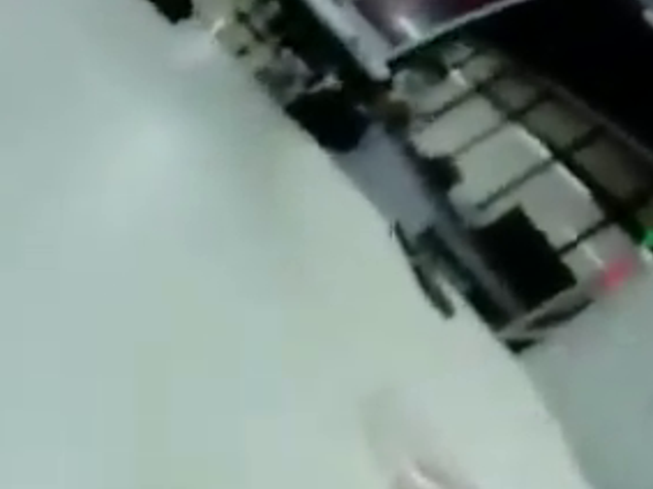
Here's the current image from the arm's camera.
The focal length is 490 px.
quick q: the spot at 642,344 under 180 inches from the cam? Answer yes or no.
Yes.
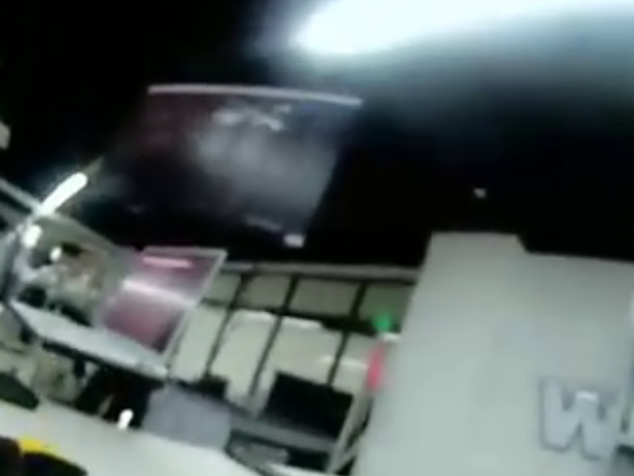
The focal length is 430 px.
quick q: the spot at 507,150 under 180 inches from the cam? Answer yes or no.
Yes.
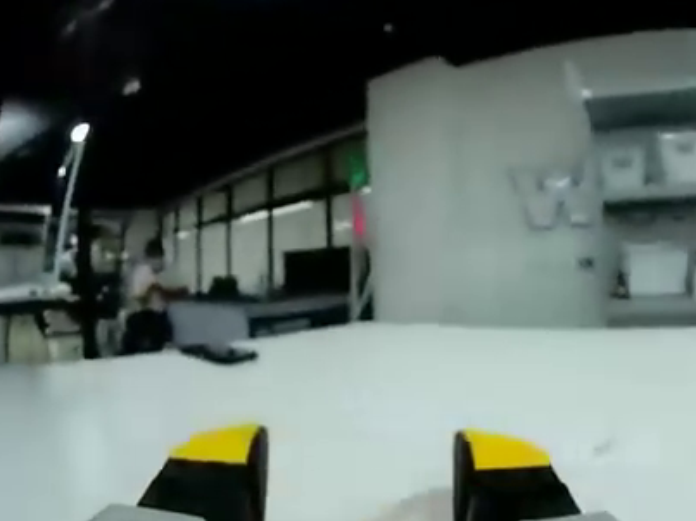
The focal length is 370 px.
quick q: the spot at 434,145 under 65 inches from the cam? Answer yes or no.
No.
